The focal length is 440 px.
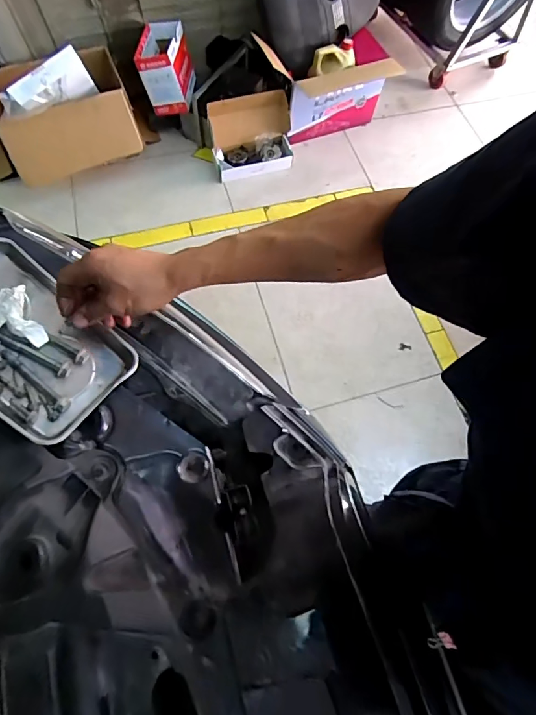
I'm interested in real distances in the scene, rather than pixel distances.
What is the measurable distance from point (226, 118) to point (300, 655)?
5.549 ft

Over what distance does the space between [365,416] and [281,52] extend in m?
1.431

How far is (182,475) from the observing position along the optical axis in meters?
0.518

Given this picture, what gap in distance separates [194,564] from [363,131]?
1.973m

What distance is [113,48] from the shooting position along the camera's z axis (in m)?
1.568

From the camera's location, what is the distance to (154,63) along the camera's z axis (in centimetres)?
146.4

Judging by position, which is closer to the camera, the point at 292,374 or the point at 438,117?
the point at 292,374

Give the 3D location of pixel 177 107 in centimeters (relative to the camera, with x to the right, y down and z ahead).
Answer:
(-35.9, -99.5, 163.9)

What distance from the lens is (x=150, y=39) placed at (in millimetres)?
1570

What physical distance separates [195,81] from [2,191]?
90.1 cm

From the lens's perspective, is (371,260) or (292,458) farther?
(292,458)

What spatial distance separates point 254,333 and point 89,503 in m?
1.061

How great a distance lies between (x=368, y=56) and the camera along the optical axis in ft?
5.513

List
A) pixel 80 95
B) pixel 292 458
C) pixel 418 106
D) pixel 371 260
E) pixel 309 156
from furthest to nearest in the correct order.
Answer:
pixel 418 106, pixel 309 156, pixel 80 95, pixel 292 458, pixel 371 260

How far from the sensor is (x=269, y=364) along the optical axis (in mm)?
1474

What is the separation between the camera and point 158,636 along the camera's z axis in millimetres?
447

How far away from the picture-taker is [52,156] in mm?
1471

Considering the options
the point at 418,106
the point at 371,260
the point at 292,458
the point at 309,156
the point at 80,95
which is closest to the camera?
the point at 371,260

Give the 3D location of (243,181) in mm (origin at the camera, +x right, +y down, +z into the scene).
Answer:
(-98, -721, 1727)

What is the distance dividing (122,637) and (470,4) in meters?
2.694

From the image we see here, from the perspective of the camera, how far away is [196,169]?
1725mm

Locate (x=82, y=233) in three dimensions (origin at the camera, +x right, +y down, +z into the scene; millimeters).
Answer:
(-707, -477, 1633)

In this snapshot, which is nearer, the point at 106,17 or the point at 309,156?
the point at 106,17
